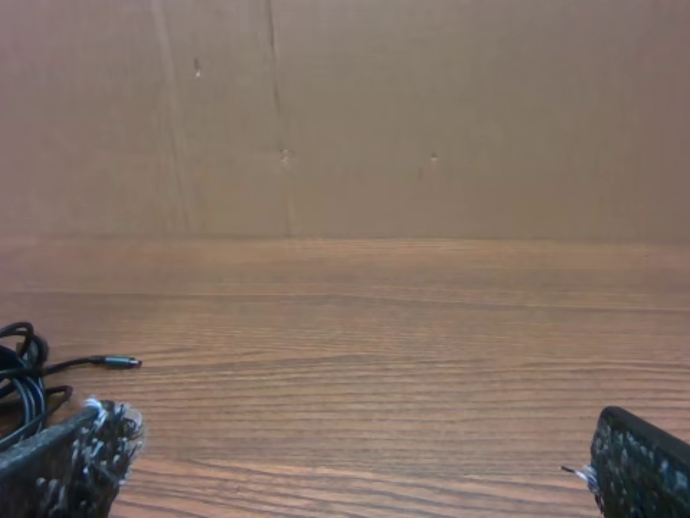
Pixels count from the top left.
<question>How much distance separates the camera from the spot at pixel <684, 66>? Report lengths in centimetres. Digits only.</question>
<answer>49.8</answer>
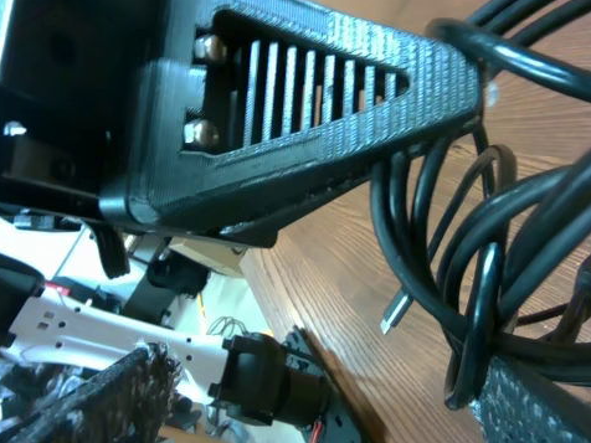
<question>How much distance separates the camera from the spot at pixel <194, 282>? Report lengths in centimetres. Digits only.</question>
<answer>366.8</answer>
